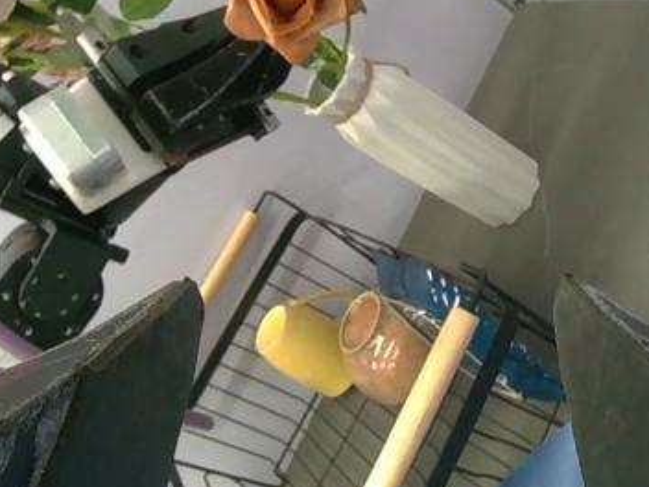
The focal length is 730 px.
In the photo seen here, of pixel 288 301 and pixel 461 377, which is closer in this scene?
pixel 461 377

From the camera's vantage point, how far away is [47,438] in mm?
85

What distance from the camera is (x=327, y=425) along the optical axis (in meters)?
0.829

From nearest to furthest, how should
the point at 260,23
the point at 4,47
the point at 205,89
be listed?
the point at 260,23
the point at 205,89
the point at 4,47

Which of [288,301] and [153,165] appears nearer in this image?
[153,165]

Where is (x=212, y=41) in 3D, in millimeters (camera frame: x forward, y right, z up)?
(375, -57, 105)

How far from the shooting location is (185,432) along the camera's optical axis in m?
0.850

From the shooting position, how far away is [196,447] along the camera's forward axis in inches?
34.87

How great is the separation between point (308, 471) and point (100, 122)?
1.886 feet

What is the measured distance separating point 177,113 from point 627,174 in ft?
1.403

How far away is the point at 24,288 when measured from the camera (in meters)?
0.417

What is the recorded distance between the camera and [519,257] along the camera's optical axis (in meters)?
0.691

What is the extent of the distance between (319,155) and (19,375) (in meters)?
0.765

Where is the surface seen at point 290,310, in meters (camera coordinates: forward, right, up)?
(0.802, -0.035, -0.072)

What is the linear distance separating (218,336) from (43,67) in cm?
38.0

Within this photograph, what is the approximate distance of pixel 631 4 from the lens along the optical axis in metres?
0.694

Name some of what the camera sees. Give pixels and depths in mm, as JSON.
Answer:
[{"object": "vase", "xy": [432, 141], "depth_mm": 639}]

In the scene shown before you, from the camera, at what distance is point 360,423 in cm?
77.9
